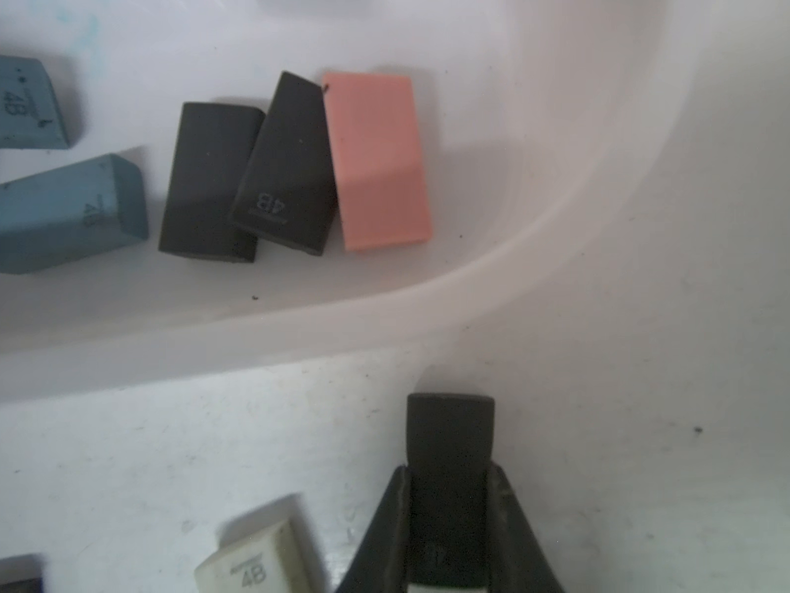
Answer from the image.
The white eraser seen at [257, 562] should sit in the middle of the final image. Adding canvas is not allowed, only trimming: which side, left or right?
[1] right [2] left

[1]

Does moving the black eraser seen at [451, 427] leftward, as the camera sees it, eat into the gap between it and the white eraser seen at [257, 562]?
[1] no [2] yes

[2]

